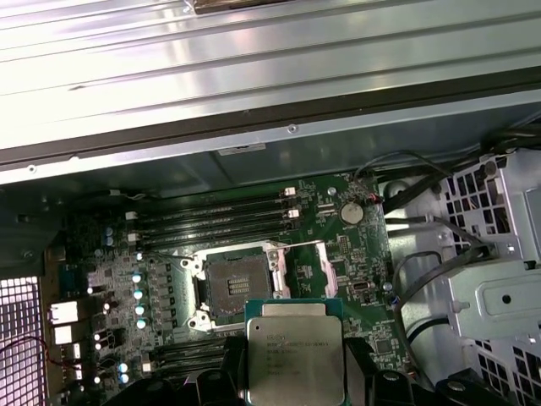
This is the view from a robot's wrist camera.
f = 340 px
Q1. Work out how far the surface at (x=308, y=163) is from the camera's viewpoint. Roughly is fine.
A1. Approximately 27 centimeters

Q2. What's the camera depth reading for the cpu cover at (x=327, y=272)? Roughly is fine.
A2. Approximately 31 centimeters

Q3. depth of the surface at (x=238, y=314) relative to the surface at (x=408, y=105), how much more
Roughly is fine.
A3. Approximately 13 centimeters

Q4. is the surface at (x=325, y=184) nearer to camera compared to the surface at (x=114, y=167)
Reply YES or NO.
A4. NO

